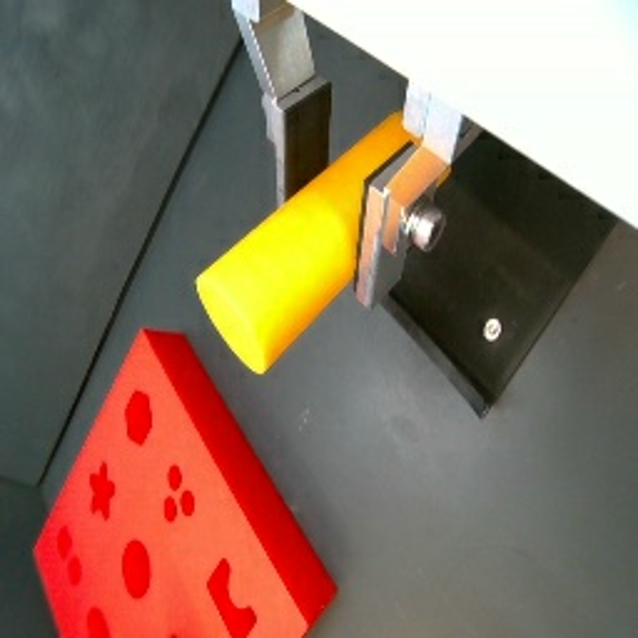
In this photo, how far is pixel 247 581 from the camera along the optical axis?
278 mm

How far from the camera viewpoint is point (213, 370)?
0.37 m

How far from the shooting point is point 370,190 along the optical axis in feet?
0.39

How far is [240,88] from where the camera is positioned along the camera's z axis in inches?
14.81

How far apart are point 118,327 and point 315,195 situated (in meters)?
0.37

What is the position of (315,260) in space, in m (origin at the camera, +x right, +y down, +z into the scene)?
(0.001, -0.016, 0.136)

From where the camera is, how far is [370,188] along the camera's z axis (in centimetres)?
11.8

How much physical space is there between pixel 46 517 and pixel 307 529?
1.176ft

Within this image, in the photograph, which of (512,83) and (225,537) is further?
(225,537)

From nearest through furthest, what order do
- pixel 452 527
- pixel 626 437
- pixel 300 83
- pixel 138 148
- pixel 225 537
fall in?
1. pixel 300 83
2. pixel 626 437
3. pixel 452 527
4. pixel 225 537
5. pixel 138 148

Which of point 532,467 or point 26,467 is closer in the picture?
point 532,467

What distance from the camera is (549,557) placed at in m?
0.24

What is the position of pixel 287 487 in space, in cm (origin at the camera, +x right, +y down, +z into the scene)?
(-2.0, 10.3, 32.5)

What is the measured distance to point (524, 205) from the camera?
23.8 centimetres

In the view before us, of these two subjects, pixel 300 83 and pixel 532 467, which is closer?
pixel 300 83

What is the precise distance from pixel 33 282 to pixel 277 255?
15.45 inches

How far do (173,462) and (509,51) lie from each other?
31.8 centimetres

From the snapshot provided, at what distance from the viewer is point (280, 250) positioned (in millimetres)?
134

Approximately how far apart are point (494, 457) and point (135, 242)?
0.37 m

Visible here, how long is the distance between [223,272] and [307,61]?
0.07 metres

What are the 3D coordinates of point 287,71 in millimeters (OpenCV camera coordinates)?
(-8, -66, 136)

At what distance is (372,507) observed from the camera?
0.954 feet

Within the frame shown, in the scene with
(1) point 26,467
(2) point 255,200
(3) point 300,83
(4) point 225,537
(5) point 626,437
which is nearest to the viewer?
(3) point 300,83
